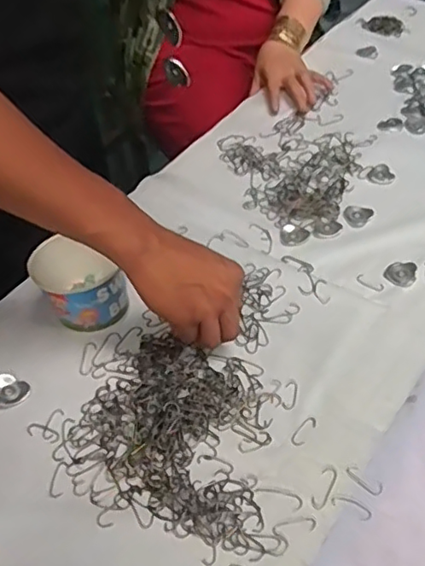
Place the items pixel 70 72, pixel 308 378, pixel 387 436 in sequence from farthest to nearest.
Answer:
pixel 70 72 → pixel 308 378 → pixel 387 436

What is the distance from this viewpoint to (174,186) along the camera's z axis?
0.82 meters

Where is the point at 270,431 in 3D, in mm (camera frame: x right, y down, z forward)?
(56, 143, 527)

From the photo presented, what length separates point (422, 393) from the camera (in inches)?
21.29

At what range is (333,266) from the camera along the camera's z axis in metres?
0.68

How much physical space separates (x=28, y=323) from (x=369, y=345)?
1.236 ft

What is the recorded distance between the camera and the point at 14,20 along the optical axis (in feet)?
1.94

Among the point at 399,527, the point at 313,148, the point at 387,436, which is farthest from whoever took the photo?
the point at 313,148

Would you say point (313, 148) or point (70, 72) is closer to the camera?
point (70, 72)

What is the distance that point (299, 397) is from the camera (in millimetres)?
551

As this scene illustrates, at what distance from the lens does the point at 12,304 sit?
2.209 ft

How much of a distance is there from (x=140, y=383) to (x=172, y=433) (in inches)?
2.89

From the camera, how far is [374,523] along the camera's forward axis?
1.477 feet

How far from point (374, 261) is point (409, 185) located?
0.506 ft

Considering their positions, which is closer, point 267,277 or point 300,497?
point 300,497

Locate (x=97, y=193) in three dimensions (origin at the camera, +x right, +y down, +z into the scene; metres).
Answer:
(-0.086, -0.064, 0.461)

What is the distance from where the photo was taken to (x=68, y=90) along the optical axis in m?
0.64

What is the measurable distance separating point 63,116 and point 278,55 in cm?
44.0

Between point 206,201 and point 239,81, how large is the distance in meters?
0.43

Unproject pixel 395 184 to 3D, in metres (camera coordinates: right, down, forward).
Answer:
(0.248, -0.128, 0.781)

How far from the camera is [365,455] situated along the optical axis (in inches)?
19.67

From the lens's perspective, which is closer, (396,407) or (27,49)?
(396,407)

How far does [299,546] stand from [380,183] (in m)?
0.52
